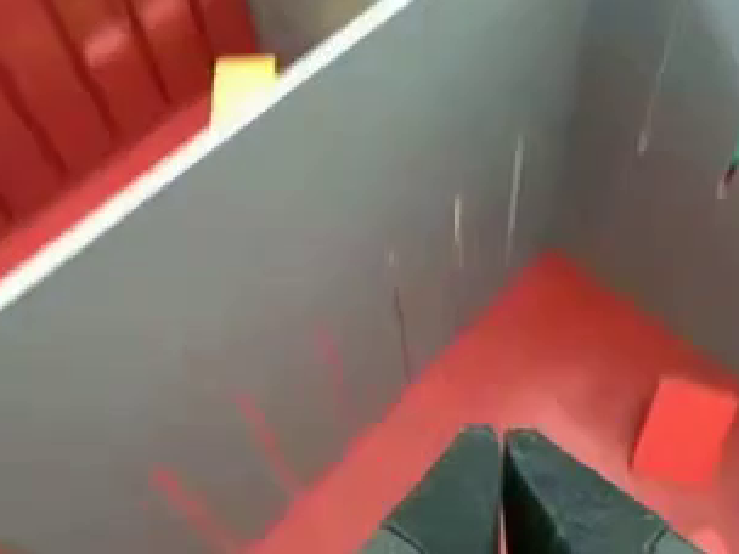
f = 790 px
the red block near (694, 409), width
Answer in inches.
Approx. 1.2 in

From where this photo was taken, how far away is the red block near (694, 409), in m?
Approx. 0.298 m

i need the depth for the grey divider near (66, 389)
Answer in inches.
Approx. 6.4 in

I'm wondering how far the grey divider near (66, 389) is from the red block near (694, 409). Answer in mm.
Approx. 222 mm

